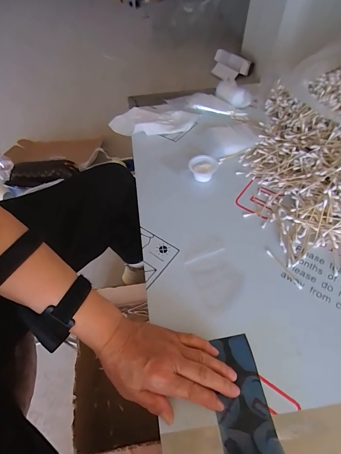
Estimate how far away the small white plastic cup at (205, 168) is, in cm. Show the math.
Edge pixels: (188, 165), (218, 165)
Physical size ≈ 5.9 cm
Apparent size = 218 - 188 = 30 px
Focal length ≈ 270 px
Depth = focal length · physical size / apparent size = 270 · 5.9 / 30 = 53.1 cm
